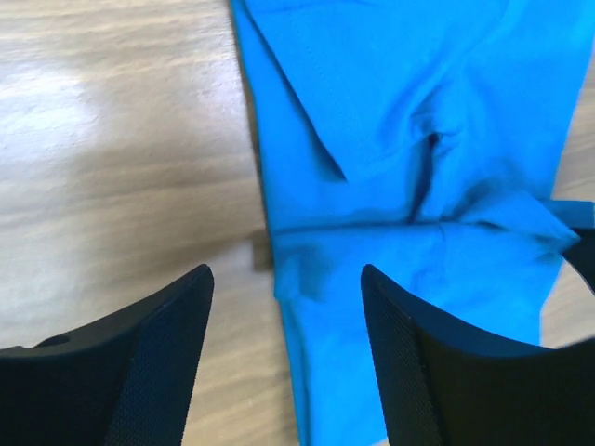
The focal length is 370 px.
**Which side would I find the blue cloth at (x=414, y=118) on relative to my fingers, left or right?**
Right.

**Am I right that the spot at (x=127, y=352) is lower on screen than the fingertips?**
Yes.

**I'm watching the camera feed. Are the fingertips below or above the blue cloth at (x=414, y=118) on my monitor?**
Below.

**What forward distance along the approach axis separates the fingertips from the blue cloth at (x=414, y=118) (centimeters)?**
8.0 centimeters.

